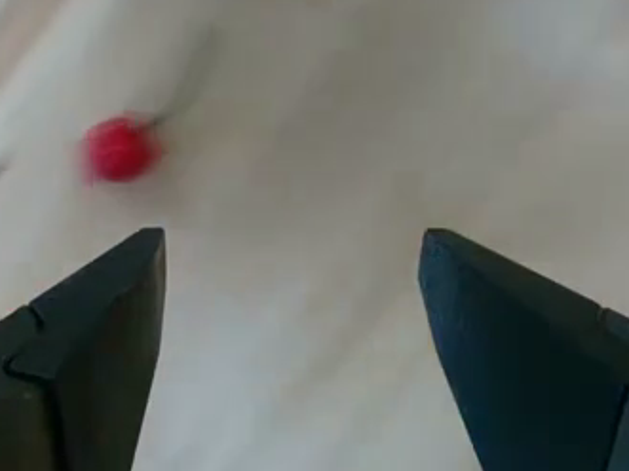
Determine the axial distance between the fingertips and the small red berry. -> Approx. 10.3cm.
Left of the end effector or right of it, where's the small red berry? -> Left.
